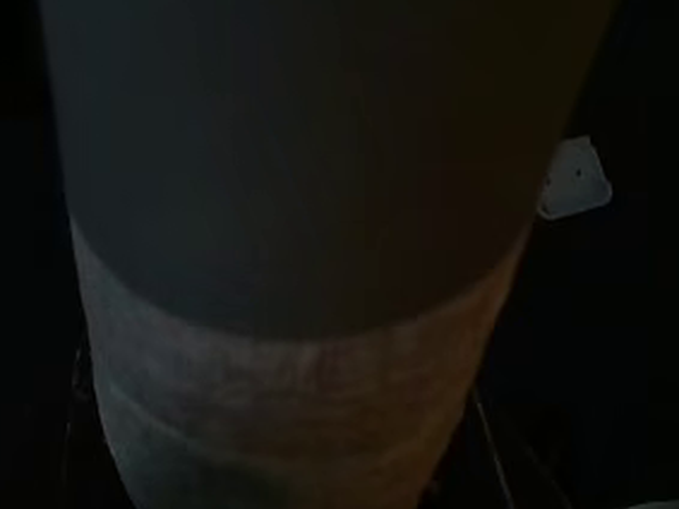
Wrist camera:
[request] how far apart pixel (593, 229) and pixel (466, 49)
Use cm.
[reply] 56.7 cm
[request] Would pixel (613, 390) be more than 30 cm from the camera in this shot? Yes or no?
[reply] yes
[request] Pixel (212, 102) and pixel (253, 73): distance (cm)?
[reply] 0.3 cm
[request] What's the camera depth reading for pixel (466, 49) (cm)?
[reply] 4.7 cm
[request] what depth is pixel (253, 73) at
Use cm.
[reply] 4.7 cm
